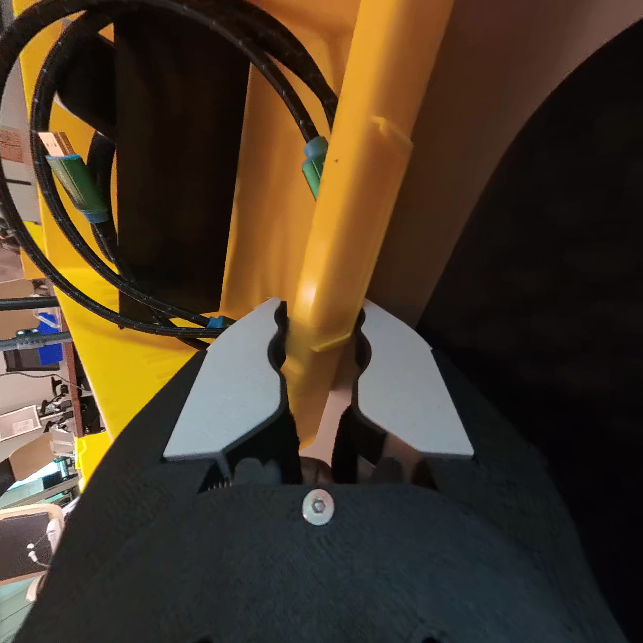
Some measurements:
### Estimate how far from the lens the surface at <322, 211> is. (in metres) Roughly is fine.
The surface at <322, 211> lies at roughly 0.09 metres from the camera.

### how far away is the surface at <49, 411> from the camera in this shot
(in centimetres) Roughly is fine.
The depth of the surface at <49, 411> is 224 centimetres.

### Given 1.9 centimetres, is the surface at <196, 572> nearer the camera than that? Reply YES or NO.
NO.

